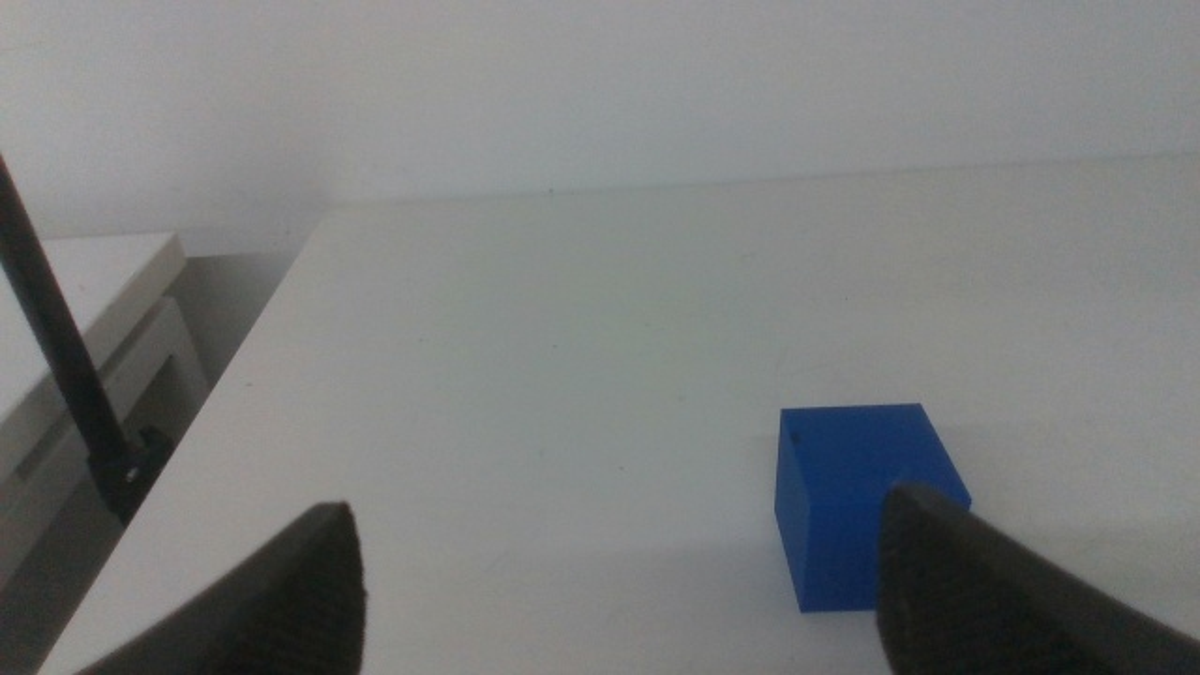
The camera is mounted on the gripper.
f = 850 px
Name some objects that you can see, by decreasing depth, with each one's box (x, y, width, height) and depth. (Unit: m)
- black metal pole: [0, 156, 131, 350], 0.411 m
- blue box: [774, 403, 197, 210], 0.285 m

